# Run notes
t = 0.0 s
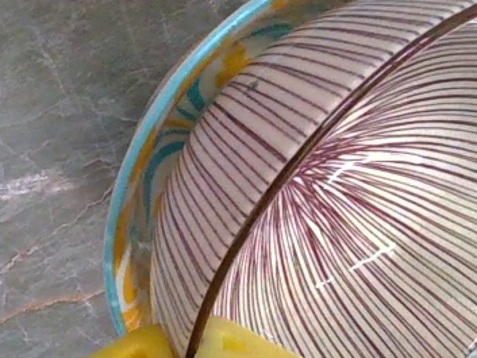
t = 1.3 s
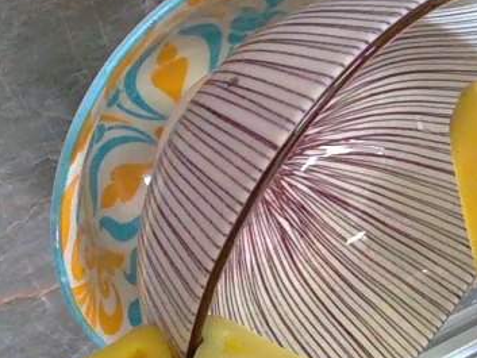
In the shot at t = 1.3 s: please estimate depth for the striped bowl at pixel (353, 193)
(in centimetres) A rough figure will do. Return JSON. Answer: {"answer_cm": 16}
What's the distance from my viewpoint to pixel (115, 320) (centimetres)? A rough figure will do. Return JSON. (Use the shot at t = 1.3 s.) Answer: {"answer_cm": 13}
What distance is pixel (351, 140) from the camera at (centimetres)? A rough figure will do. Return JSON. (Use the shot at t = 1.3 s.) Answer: {"answer_cm": 15}
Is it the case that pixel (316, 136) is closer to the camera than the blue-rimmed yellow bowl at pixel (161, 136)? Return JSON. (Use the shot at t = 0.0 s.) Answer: {"answer": true}
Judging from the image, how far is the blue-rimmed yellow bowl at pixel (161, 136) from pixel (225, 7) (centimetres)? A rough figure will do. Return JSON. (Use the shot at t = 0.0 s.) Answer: {"answer_cm": 6}
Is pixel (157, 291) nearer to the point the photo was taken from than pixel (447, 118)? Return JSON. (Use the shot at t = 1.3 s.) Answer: {"answer": true}
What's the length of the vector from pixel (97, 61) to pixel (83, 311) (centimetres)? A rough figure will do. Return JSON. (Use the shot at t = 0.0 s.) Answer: {"answer_cm": 9}
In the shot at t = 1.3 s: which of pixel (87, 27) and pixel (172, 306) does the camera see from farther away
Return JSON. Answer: {"answer": "pixel (87, 27)"}
